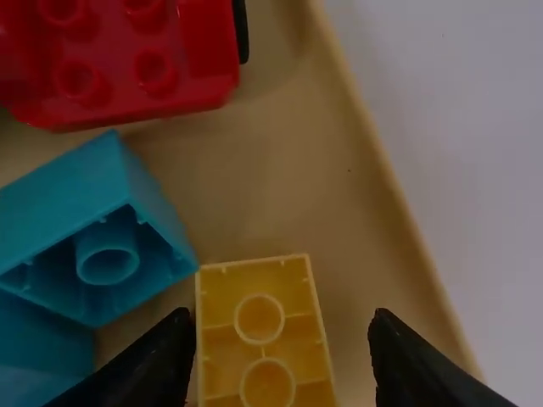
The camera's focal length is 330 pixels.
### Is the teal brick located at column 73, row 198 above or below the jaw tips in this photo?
Above.

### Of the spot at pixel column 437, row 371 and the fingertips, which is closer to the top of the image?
The fingertips.

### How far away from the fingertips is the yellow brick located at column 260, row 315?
Approximately 1.0 cm.

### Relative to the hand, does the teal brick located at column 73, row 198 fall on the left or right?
Left.

